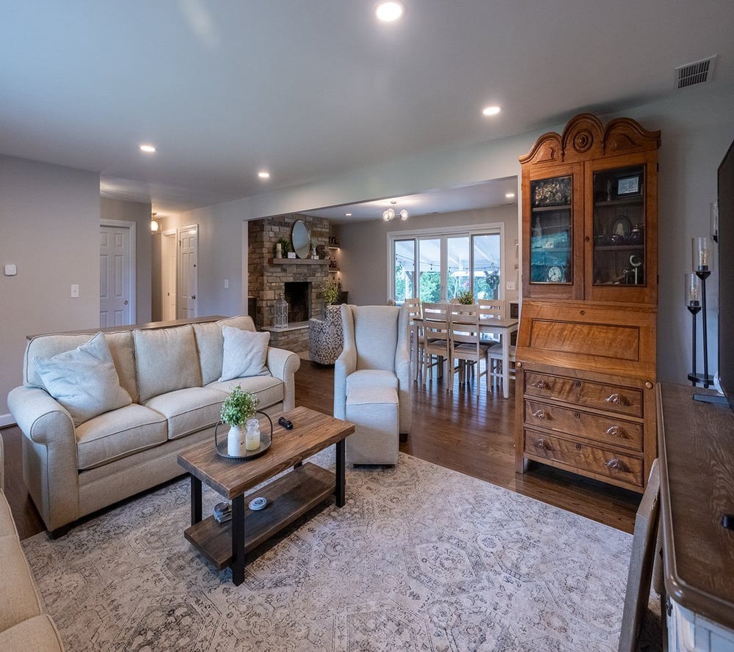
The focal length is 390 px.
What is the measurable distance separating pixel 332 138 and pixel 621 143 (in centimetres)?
209

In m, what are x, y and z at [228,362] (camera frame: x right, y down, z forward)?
(-1.17, 0.31, 3.27)

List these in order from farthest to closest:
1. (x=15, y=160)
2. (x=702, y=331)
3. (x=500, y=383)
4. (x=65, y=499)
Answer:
(x=500, y=383) > (x=15, y=160) > (x=702, y=331) > (x=65, y=499)

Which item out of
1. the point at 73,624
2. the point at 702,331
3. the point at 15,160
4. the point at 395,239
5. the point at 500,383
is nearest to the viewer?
the point at 73,624

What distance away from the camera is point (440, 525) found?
210 centimetres

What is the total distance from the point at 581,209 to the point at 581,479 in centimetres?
183

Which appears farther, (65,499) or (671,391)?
(65,499)

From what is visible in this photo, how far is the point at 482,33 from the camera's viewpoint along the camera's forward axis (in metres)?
1.81

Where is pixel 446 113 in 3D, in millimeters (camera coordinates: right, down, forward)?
(559, -1495, 2711)

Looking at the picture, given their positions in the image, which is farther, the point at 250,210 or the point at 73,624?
the point at 250,210

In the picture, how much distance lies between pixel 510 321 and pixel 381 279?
13.3 feet

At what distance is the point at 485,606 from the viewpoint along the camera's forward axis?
1587mm

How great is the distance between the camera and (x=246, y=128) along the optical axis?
2990 millimetres

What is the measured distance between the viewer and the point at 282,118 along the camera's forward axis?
279 centimetres

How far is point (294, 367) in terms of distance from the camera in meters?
3.35

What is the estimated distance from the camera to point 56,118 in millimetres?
2770

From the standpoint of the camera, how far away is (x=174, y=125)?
2.93 metres

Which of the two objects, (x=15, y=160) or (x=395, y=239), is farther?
(x=395, y=239)

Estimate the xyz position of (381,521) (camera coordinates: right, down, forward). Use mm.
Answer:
(79, 1082, 2131)

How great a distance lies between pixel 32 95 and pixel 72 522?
259 cm

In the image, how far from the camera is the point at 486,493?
94.9 inches

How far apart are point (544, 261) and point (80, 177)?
4636mm

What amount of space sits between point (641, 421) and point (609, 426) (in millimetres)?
168
